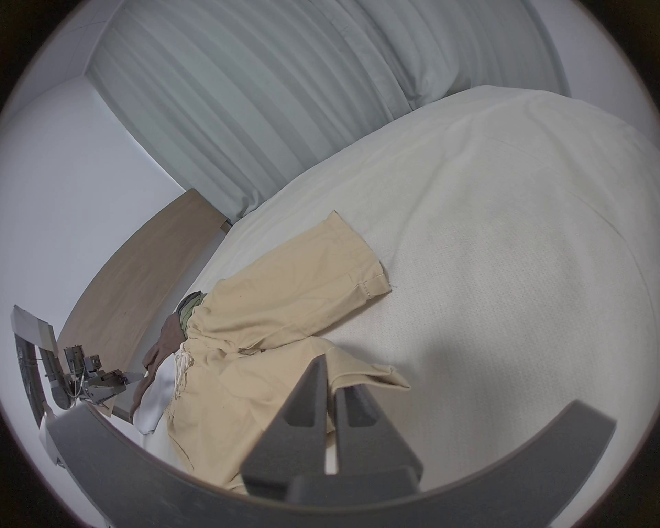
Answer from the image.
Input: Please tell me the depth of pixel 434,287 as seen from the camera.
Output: It's roughly 0.127 m from the lens.
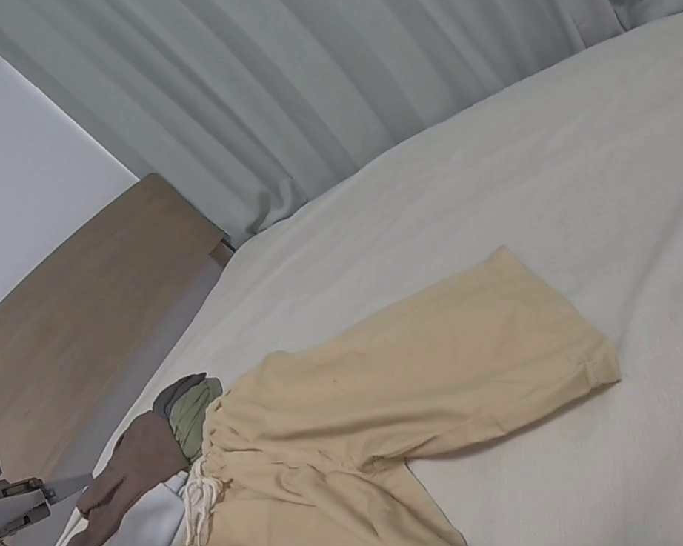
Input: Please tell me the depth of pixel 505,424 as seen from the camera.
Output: It's roughly 0.228 m from the lens.
